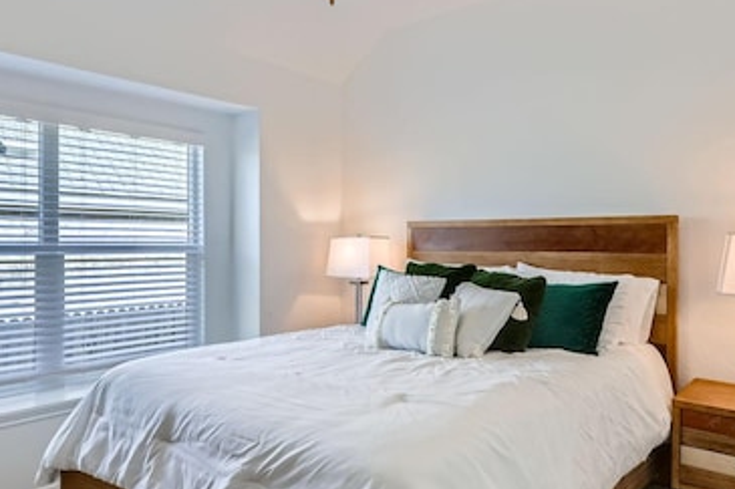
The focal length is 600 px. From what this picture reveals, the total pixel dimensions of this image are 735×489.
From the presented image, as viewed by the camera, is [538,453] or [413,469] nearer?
[413,469]

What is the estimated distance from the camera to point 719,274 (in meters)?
2.72

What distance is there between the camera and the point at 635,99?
10.1ft

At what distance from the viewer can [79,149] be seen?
343cm

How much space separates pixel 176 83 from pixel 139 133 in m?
0.43

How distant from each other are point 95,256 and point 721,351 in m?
3.34

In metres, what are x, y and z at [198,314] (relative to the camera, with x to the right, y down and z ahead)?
(-1.13, 0.47, 4.07)

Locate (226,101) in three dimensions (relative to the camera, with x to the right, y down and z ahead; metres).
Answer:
(-0.87, -0.89, 3.75)

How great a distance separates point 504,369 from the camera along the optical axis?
229 cm

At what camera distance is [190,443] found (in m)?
1.83

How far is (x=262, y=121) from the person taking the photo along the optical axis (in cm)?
397

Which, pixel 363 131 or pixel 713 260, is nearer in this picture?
pixel 713 260

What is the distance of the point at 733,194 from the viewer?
2.79m

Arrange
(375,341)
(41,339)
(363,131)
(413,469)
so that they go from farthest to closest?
(363,131) → (41,339) → (375,341) → (413,469)

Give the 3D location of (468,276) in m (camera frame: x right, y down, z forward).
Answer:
(0.52, 0.16, 3.10)

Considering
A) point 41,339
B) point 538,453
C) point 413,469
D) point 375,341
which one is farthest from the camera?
point 41,339

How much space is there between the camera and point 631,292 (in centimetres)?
286

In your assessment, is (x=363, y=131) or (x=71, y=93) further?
(x=363, y=131)

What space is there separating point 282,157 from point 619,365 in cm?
253

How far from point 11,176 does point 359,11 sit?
2.23 meters

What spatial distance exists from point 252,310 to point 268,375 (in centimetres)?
192

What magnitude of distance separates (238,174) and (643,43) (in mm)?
2591

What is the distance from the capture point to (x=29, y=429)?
9.73 ft
